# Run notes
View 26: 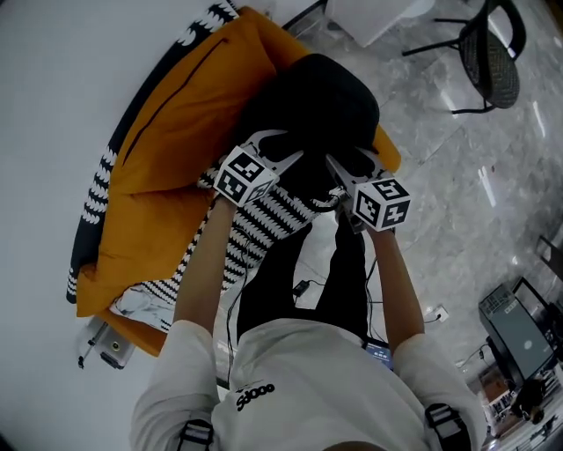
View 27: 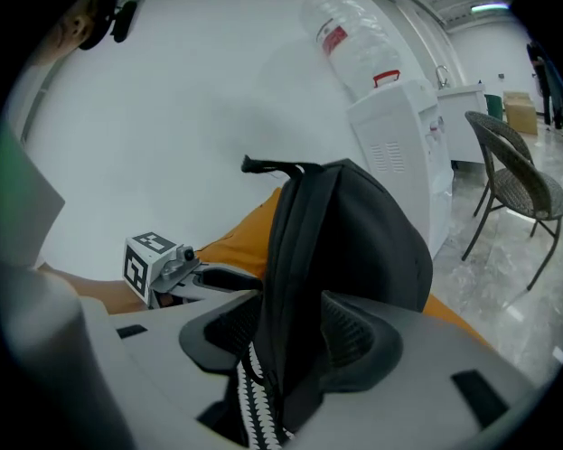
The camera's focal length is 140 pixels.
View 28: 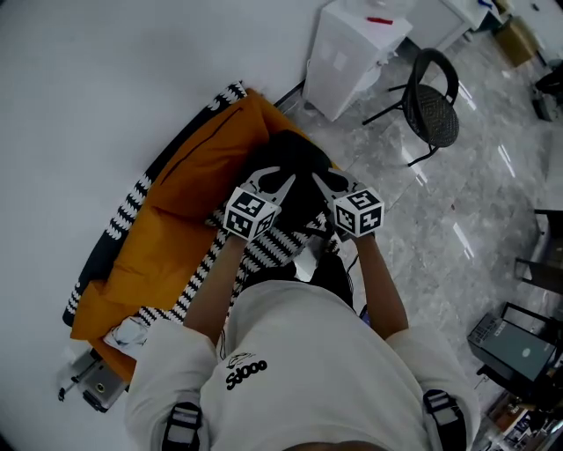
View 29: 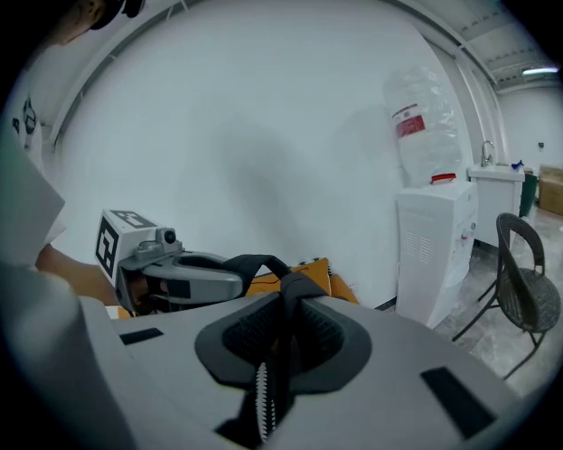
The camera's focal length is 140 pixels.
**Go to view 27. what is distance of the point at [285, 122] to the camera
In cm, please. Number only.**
46.4

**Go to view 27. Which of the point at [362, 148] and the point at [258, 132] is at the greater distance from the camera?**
point at [362, 148]

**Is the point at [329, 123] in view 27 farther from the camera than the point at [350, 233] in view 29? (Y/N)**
N.

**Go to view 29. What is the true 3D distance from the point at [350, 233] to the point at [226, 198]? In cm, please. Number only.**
58.6

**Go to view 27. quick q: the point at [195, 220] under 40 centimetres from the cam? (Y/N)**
N.

